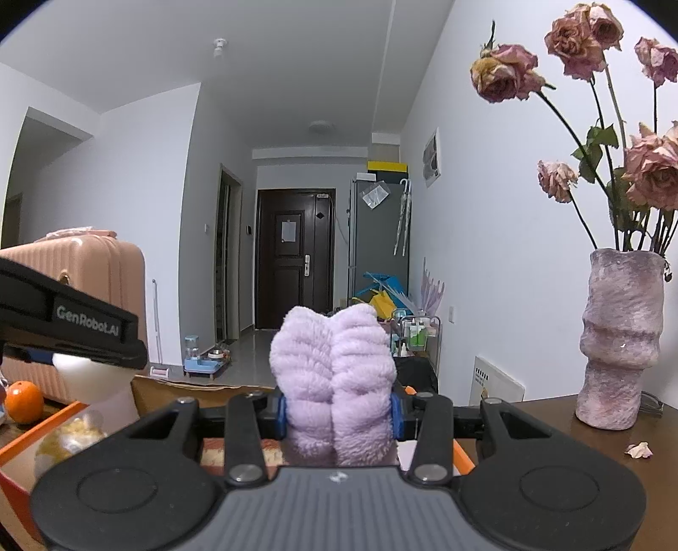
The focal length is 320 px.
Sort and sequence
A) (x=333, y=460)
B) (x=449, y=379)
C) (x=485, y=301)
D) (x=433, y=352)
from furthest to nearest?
(x=433, y=352) → (x=449, y=379) → (x=485, y=301) → (x=333, y=460)

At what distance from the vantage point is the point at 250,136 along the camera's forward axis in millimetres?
3687

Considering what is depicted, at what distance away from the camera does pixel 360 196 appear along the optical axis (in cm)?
278.6

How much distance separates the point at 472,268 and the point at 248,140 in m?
3.693

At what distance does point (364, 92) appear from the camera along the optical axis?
2.578 m

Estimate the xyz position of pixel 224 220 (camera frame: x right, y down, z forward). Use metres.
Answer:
(-1.401, -1.034, 3.559)

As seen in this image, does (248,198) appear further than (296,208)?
No

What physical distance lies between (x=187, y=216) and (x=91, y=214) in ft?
3.745

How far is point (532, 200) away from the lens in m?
0.848

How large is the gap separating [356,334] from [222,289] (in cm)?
369.3

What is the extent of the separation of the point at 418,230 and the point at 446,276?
83.9cm

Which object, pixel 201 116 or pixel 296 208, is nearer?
pixel 201 116

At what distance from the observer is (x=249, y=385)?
8.237 feet

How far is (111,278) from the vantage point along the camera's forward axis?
0.326 metres

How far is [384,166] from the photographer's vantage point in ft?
9.486

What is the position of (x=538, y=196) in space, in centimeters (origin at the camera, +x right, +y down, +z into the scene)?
(62.4, -34.5, 80.5)

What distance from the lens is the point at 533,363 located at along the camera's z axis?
0.854m

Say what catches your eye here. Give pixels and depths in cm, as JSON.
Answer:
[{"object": "folded lilac plush cloth", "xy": [334, 382], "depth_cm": 11.5}]
